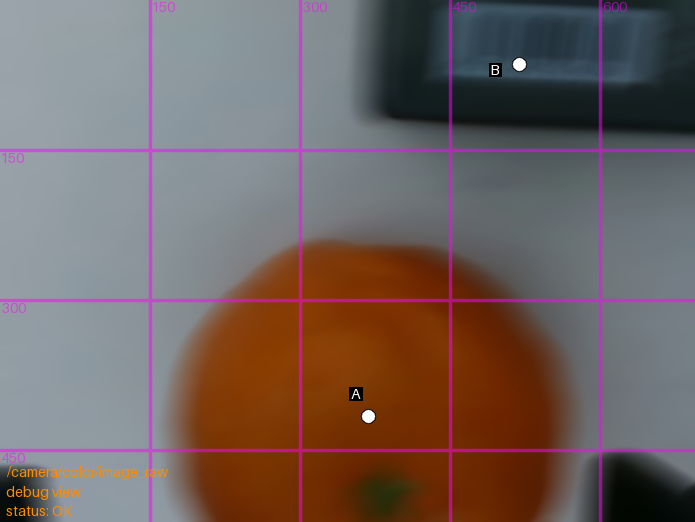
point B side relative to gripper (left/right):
right
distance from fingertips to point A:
1.7 cm
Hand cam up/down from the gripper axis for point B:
up
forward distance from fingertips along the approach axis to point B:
4.9 cm
